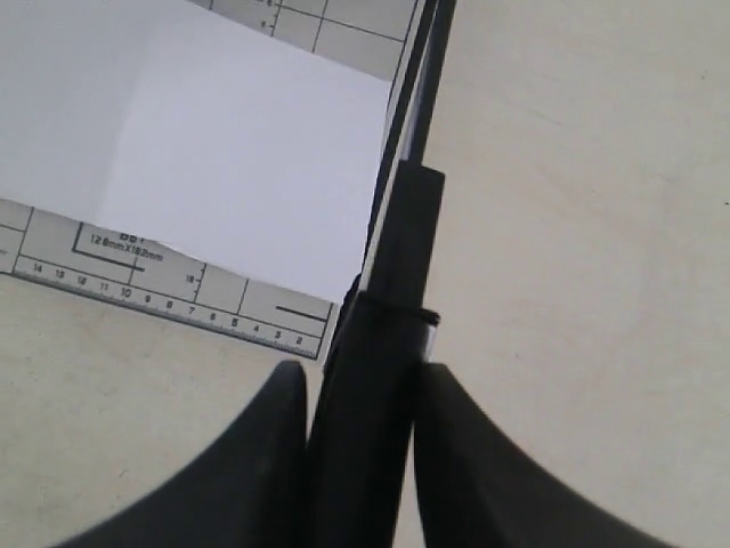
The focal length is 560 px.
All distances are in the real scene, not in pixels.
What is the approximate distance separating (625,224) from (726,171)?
0.06 meters

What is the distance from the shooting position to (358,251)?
257mm

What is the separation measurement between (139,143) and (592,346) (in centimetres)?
24.4

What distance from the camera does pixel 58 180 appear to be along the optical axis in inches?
9.98

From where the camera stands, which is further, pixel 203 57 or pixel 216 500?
pixel 203 57

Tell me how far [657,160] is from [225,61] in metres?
0.23

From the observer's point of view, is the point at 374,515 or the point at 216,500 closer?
the point at 216,500

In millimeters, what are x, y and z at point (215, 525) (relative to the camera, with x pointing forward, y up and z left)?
(63, -31, 16)

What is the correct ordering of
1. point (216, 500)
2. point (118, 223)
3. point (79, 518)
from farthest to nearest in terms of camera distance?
1. point (79, 518)
2. point (118, 223)
3. point (216, 500)

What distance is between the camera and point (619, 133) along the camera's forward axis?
0.30 m

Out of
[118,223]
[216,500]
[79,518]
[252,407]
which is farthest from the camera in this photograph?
[79,518]

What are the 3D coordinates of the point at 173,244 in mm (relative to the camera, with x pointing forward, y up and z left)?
(251, -1, 82)

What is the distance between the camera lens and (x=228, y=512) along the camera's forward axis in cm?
6.6

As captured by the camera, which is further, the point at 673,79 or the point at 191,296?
the point at 673,79

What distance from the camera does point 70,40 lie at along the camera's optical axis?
0.26 m

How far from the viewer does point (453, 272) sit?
296mm

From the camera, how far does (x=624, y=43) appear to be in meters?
0.30

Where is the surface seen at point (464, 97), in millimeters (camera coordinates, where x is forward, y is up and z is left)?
(300, 77, -56)

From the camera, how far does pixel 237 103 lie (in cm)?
25.7

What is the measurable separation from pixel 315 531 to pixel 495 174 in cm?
23.3

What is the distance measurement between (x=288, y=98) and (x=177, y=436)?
17.8cm

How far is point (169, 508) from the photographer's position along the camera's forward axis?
6.7 cm
